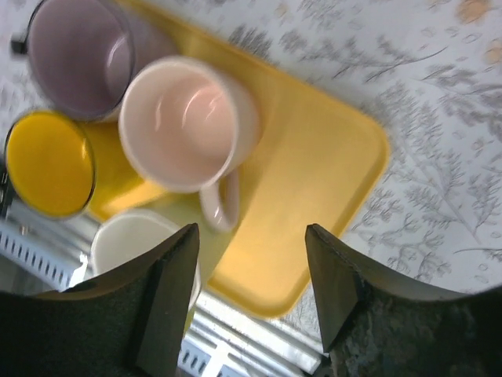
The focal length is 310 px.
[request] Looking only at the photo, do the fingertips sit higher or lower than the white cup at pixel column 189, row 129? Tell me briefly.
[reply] In the photo, the fingertips appear lower than the white cup at pixel column 189, row 129.
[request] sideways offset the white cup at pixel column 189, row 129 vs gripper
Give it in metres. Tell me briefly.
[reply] Should be 0.061 m left.
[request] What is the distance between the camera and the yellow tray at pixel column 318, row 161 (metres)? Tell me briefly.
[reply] Close to 0.276 m.
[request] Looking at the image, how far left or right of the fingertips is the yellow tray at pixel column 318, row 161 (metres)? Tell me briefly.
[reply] Approximately 0.058 m right.
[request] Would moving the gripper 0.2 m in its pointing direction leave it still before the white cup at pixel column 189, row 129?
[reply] no
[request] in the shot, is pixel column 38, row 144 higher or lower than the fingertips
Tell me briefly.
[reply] Pixel column 38, row 144 is higher in the shot.
